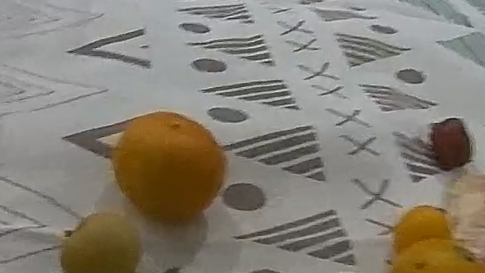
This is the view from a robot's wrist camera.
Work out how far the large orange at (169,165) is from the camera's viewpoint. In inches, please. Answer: Estimated at 9 in.
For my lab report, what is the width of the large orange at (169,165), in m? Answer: My estimate is 0.04 m.
